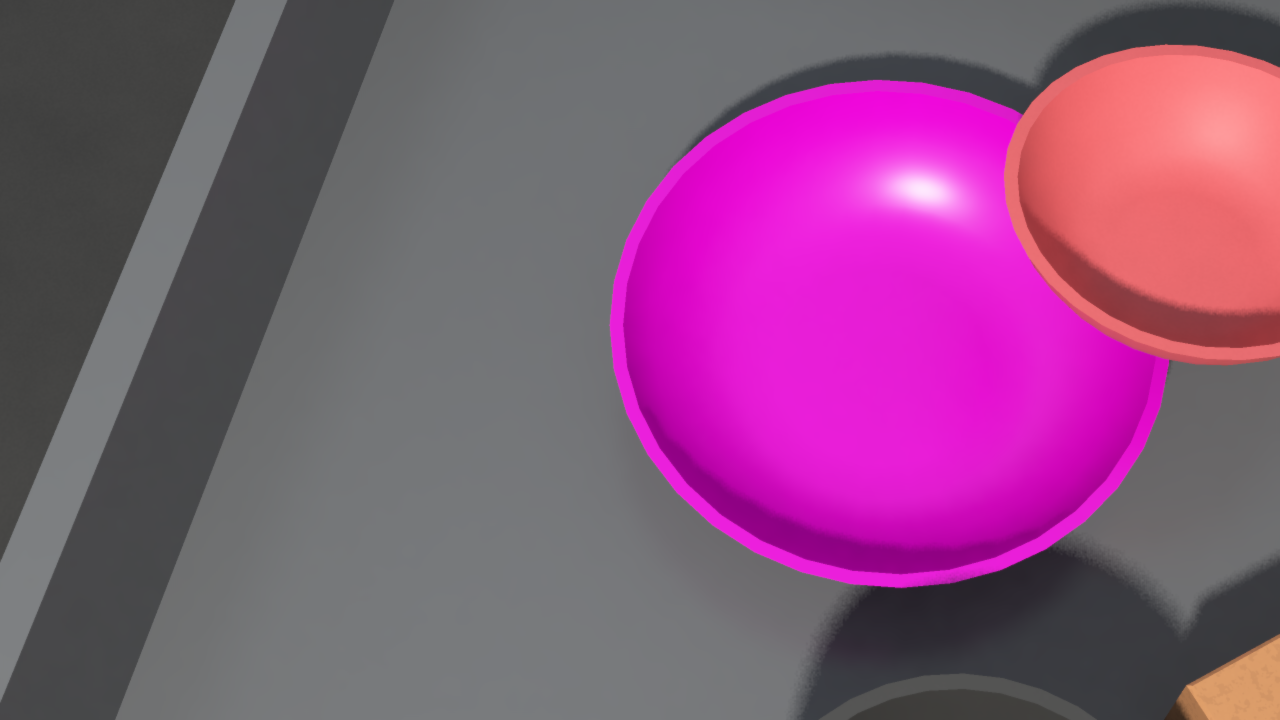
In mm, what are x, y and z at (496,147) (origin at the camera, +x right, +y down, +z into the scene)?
(-35, -52, 593)

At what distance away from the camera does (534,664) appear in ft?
1.769

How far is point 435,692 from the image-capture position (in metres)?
0.537

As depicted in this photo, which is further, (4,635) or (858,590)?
(858,590)

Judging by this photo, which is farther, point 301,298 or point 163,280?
point 301,298

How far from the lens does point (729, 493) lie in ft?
1.769

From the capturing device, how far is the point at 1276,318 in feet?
1.729

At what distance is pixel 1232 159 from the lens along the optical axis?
550 millimetres

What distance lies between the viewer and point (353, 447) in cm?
56.1

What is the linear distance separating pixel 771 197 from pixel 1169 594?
13.0 cm

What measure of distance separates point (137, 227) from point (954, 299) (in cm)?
19.9

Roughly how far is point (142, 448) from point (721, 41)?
186 mm

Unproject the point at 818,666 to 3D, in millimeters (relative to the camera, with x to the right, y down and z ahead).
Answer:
(40, 68, 538)

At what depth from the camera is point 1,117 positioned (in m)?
0.603

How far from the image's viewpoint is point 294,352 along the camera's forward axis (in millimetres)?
572

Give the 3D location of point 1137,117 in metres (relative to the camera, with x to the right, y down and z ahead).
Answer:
(0.113, -0.055, 0.549)

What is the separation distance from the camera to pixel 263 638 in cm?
54.3

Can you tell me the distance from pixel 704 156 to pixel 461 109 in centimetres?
7.2

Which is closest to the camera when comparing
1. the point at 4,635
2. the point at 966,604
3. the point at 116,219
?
the point at 4,635

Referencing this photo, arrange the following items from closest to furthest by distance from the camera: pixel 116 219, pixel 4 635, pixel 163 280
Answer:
1. pixel 4 635
2. pixel 163 280
3. pixel 116 219

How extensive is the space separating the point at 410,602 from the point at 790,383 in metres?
0.101

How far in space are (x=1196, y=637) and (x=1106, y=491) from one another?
44mm

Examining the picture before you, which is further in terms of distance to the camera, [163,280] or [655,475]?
[655,475]
